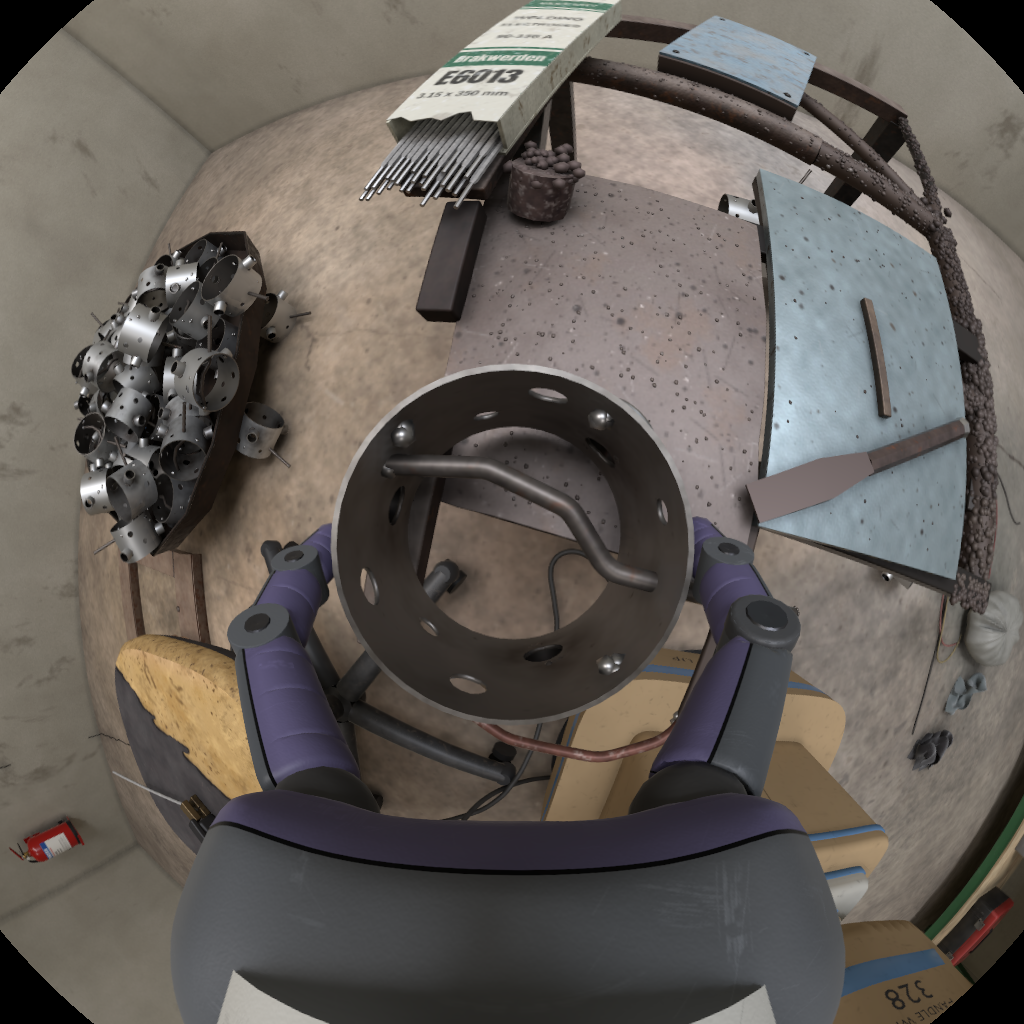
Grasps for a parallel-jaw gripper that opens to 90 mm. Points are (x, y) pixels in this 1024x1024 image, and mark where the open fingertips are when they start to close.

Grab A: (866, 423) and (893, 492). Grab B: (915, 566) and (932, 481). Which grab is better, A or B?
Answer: A

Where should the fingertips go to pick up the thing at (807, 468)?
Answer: [[870, 430], [886, 487]]

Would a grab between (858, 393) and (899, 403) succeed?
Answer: Yes

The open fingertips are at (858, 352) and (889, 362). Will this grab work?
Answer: Yes

